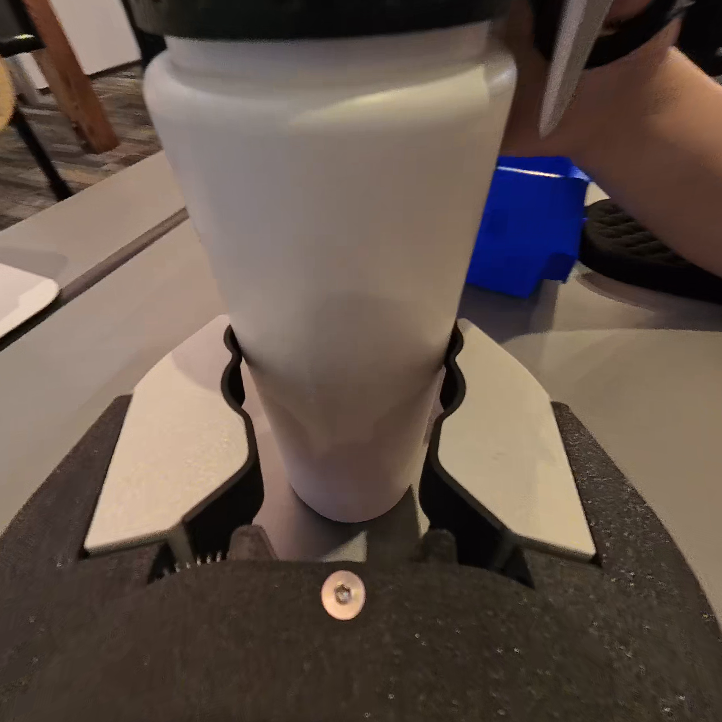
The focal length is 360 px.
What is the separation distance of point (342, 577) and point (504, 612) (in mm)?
22

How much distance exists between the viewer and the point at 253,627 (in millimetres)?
48

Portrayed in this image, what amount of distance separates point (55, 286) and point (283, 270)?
352 mm

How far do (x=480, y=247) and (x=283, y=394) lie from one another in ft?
0.726

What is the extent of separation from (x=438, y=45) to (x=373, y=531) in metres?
0.188

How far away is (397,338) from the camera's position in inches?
3.40

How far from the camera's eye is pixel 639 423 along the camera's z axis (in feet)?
0.739

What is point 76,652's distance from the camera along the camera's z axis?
0.147 feet

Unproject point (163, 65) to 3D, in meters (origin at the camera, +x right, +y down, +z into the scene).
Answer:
(-0.031, -0.047, 0.053)

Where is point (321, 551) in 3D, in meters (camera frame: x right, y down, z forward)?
(-0.020, 0.091, 0.181)

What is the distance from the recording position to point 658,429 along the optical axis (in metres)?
0.223

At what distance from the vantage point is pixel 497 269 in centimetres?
28.2

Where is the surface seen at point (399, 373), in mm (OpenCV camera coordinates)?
(10, 3, 98)

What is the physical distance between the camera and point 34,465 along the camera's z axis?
8.16 inches

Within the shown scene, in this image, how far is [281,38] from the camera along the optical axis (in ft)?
0.137

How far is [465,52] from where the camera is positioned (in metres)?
0.050

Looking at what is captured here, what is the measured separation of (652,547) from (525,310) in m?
0.251

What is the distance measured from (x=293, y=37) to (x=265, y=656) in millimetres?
75
